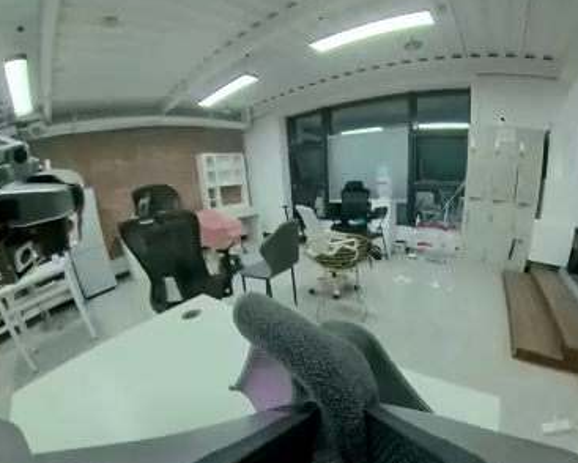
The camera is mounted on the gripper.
Any idea how far the point at x=533, y=370 is from the point at x=317, y=400 (feet)? No need to be exact. Digits only. Answer: 6
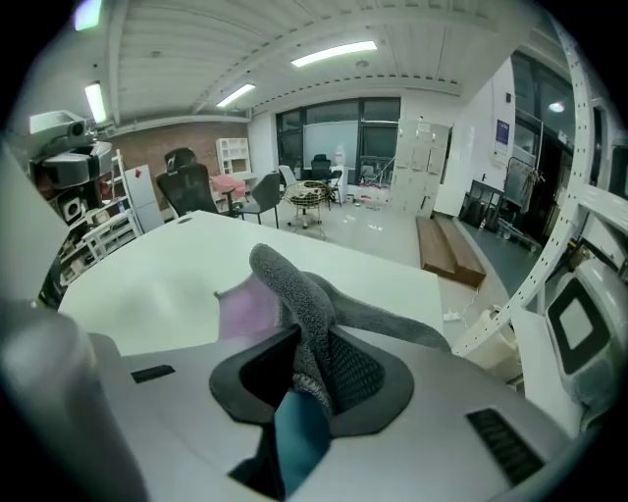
Any idea how far the point at x=375, y=204 is from the point at x=270, y=222 (feet)? No need to be exact. Digits only. Answer: 8
